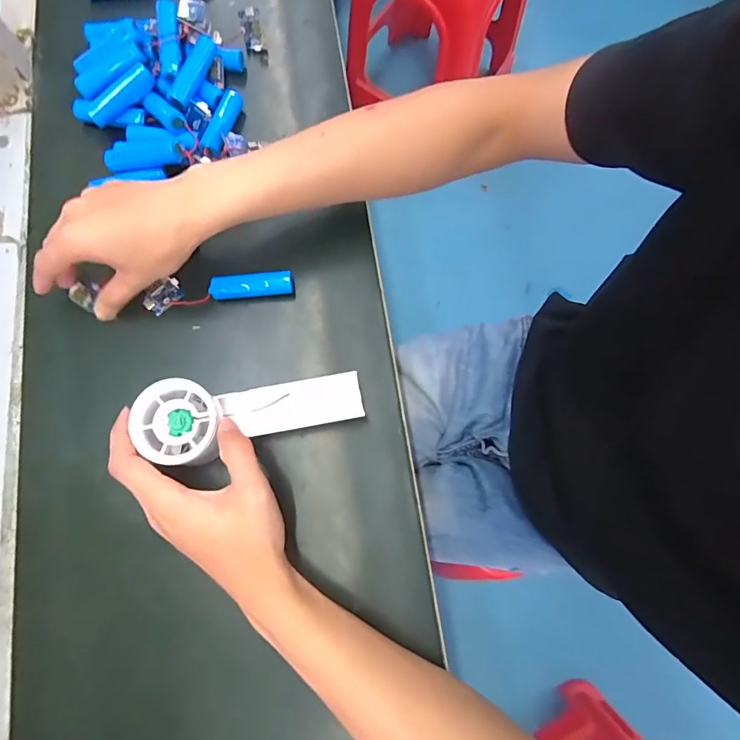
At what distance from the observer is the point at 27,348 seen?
1.189 feet

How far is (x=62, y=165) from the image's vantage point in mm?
413

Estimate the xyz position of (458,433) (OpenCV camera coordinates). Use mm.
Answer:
(97, 70, 493)

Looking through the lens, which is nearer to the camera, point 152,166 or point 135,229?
point 135,229

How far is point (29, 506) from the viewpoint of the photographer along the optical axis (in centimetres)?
33.2

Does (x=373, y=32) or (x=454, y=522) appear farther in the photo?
(x=373, y=32)

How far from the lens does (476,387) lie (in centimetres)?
48.9

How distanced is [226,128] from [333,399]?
26.7 centimetres

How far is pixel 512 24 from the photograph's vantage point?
1187mm

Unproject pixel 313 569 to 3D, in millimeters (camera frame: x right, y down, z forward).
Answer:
(-42, 148, 329)

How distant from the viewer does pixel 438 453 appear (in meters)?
0.510

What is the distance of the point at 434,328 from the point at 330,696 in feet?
3.243

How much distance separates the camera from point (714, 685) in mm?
266

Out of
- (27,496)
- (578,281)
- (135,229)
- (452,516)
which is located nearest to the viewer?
(135,229)

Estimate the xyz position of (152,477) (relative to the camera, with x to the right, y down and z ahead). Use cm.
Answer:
(-13.9, 6.9, 27.8)

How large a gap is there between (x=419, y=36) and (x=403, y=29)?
0.201ft

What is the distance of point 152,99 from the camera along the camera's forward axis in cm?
39.5

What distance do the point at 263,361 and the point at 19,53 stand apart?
38.5 centimetres

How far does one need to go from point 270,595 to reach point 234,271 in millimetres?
258

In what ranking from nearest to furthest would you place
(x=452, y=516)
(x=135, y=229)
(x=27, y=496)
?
1. (x=135, y=229)
2. (x=27, y=496)
3. (x=452, y=516)

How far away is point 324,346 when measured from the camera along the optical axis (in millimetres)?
366

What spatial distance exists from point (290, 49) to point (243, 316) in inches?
11.36

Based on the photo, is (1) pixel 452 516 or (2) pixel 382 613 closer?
(2) pixel 382 613
